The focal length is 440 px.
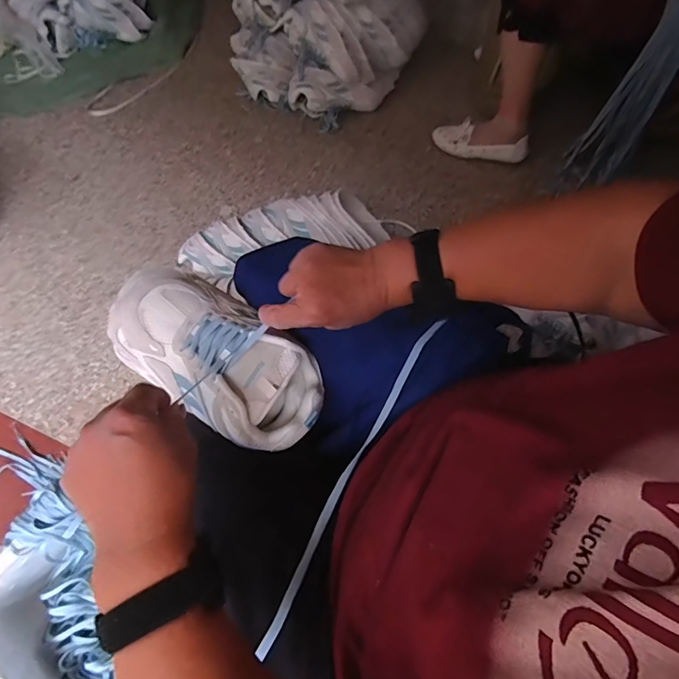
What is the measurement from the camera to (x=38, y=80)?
51.00 inches

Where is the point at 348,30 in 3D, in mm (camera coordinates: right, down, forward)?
(22, -767, 1101)

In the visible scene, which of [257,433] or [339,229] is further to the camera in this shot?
[339,229]

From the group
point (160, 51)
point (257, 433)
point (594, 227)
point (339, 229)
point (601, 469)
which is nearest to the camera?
point (601, 469)

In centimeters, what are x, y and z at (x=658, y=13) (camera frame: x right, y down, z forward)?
(59.8, -61.1, 83.2)

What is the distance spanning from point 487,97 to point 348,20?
411mm

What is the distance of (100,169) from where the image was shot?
113.0 cm

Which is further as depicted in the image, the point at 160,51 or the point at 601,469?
the point at 160,51

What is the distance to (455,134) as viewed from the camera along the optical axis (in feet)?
3.708

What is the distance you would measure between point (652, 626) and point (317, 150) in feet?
4.091

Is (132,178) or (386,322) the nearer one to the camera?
(386,322)

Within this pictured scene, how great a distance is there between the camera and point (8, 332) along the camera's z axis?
955 mm

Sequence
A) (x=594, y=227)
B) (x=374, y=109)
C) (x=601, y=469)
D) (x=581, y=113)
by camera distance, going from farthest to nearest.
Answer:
1. (x=374, y=109)
2. (x=581, y=113)
3. (x=594, y=227)
4. (x=601, y=469)

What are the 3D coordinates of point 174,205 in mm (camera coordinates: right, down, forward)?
(-407, -331, 1095)

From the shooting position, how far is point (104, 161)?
3.707 ft

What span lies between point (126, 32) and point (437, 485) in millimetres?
1590

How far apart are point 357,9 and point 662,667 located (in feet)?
4.273

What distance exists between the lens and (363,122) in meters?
1.187

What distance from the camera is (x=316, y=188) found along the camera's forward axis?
113.8cm

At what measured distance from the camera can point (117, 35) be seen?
1.311m

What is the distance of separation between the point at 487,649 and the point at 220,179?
114.8 centimetres

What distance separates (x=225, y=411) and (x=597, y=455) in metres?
0.306

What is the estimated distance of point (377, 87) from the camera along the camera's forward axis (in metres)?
1.186
